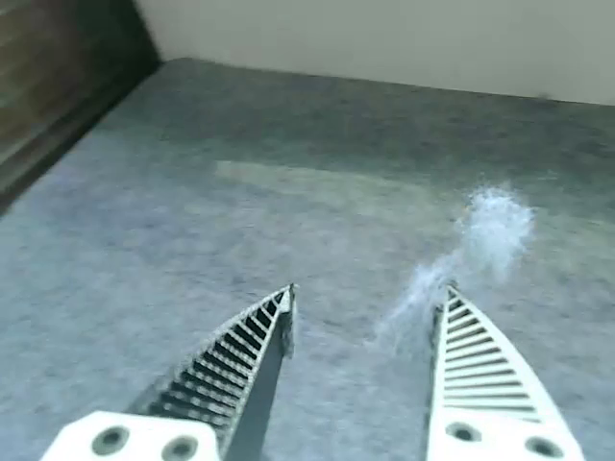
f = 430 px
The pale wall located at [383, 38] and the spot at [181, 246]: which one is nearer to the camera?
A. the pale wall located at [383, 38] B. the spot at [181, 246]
B.
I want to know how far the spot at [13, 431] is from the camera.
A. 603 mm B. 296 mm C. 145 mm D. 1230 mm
B.
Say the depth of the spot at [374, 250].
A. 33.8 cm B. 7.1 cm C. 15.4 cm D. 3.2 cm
A.
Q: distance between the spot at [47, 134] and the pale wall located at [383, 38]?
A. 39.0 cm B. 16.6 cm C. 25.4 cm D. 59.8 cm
A.
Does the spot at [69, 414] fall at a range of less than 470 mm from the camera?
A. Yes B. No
A.
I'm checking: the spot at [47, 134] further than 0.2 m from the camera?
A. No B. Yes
B.
